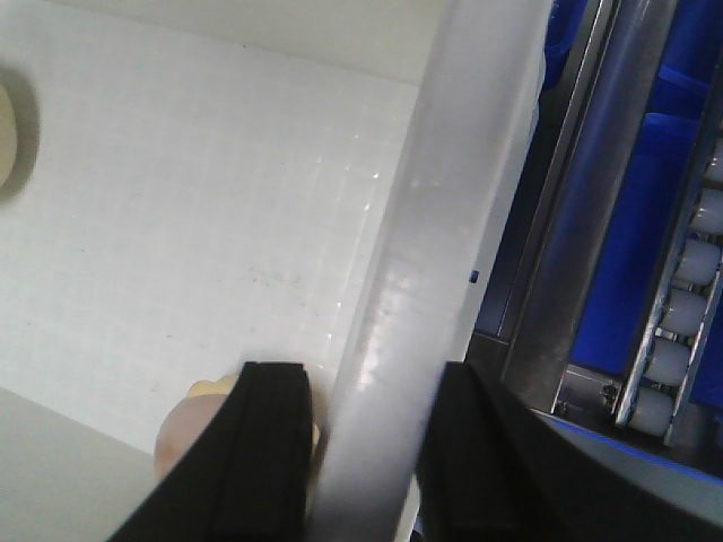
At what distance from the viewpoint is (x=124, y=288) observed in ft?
1.14

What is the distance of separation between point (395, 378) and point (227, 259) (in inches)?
10.14

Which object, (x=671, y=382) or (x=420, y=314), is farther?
(x=671, y=382)

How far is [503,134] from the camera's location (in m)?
0.09

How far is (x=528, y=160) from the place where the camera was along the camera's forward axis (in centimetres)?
31.5

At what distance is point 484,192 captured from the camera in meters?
0.09

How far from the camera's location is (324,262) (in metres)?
0.31

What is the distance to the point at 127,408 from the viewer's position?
0.34 meters

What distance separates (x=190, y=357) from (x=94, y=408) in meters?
0.08

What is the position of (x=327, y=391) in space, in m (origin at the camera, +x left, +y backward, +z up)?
(0.017, -0.303, -0.075)

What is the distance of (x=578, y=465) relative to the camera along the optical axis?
3.00 inches

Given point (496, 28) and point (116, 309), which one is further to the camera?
point (116, 309)

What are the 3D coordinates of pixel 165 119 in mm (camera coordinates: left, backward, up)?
(121, -348, 84)

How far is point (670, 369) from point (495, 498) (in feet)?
1.16

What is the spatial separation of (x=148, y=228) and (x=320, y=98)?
0.14 metres

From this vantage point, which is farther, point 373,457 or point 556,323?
point 556,323

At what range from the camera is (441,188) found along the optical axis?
8.8 cm
